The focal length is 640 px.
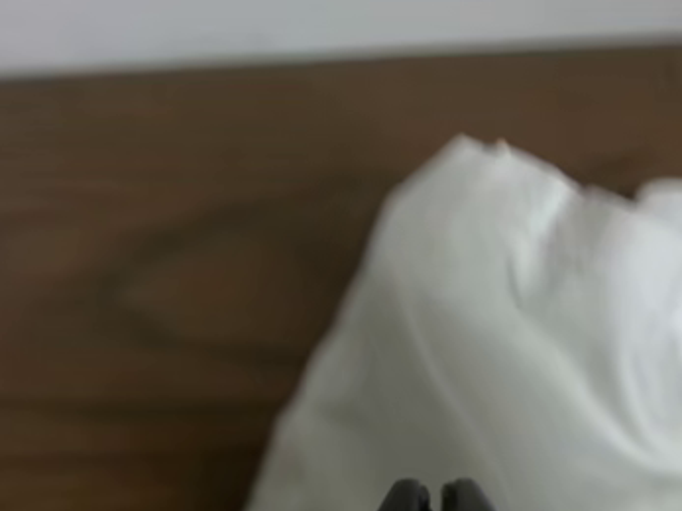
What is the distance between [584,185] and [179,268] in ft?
0.480

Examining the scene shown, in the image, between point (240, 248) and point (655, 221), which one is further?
point (240, 248)

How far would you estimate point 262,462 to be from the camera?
0.582 feet

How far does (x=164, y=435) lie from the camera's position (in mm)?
183

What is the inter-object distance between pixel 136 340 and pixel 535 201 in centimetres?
13.0

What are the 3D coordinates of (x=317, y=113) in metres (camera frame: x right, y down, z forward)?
(-0.008, -0.055, 0.252)

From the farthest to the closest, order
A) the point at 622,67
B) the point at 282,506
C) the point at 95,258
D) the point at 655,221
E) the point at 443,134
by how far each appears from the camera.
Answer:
the point at 622,67, the point at 443,134, the point at 95,258, the point at 655,221, the point at 282,506

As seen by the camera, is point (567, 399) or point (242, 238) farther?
point (242, 238)

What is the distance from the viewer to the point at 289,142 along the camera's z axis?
0.799 ft

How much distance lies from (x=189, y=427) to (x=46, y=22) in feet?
0.517

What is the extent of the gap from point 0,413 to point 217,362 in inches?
2.28

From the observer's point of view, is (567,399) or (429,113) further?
(429,113)

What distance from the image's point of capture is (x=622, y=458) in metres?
0.167

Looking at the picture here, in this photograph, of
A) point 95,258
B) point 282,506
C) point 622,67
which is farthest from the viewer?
point 622,67

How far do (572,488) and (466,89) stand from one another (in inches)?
6.42

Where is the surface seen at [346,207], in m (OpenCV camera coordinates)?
(0.003, -0.017, 0.226)

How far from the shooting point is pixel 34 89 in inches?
10.18

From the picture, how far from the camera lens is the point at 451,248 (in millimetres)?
200

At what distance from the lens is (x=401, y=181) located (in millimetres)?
232

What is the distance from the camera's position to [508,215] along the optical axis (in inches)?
7.98

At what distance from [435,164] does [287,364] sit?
0.277 feet

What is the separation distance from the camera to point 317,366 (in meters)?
0.180

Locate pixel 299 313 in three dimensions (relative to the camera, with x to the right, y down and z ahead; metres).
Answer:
(-0.012, 0.018, 0.203)
